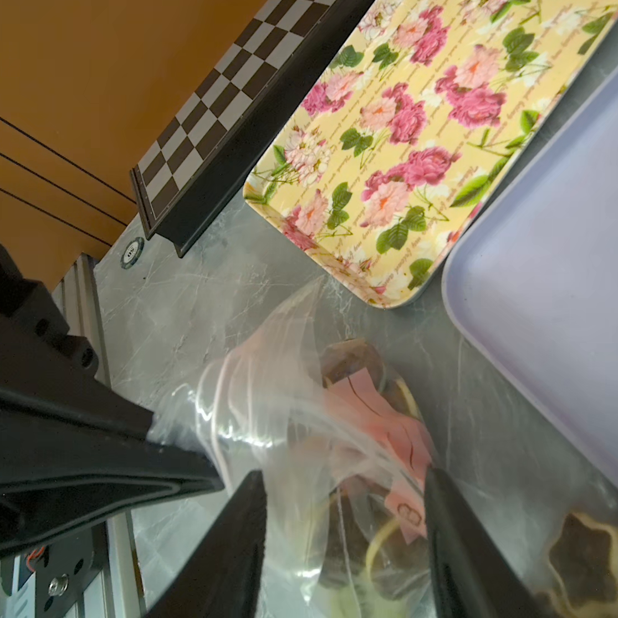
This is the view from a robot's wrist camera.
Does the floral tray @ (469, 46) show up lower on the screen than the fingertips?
no
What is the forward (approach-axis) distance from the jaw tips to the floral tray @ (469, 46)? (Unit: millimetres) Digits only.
249
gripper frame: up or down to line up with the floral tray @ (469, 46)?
up
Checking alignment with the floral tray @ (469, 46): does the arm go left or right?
right
